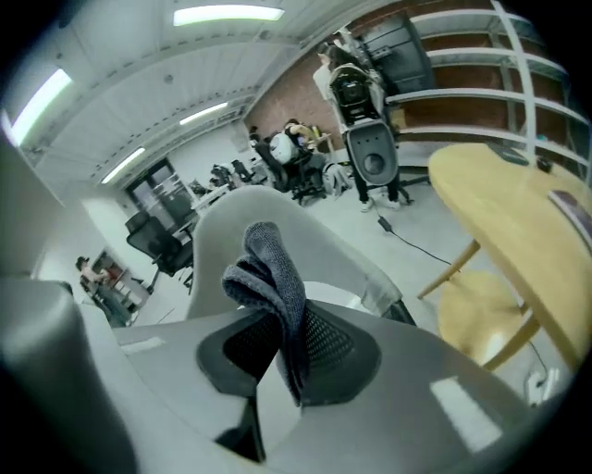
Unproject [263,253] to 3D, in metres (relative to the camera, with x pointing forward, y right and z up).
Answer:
(0.097, -0.022, -0.013)

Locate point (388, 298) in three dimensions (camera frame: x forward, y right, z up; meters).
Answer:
(0.159, 0.127, -0.087)

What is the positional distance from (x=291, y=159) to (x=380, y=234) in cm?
128.4

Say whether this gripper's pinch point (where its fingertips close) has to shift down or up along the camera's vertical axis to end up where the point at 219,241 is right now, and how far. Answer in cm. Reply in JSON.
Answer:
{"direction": "up", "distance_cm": 3.6}

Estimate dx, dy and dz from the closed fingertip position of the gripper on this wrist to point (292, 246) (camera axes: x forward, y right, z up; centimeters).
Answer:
(19.0, 0.4, 2.6)

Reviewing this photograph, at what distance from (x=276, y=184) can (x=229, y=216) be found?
160.2 cm

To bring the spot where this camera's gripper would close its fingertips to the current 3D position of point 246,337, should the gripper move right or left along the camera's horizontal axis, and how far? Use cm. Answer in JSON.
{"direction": "left", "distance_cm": 2.1}

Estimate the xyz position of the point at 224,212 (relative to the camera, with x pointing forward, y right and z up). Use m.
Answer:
(0.299, -0.158, 0.049)

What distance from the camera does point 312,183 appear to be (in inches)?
82.84

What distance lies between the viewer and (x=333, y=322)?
74mm

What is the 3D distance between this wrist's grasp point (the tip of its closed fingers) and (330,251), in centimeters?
15.5

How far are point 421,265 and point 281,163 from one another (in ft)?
5.483

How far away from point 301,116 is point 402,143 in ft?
7.331

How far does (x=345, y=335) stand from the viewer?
0.221 feet

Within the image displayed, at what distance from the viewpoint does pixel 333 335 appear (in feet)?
0.234

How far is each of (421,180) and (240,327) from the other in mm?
1859

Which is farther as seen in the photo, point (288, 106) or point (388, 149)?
point (288, 106)

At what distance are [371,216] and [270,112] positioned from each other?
3.962m

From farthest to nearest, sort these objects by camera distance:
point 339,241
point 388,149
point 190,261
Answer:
point 190,261 > point 388,149 > point 339,241

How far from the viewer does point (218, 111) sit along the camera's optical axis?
118.04 inches

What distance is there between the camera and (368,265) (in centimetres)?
20.3

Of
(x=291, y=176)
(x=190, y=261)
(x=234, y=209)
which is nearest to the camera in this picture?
(x=234, y=209)

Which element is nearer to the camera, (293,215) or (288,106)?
(293,215)

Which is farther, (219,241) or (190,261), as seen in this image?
(190,261)

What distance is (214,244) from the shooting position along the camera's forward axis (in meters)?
0.323

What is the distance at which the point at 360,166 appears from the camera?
35.71 inches

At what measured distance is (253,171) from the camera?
4.793 meters
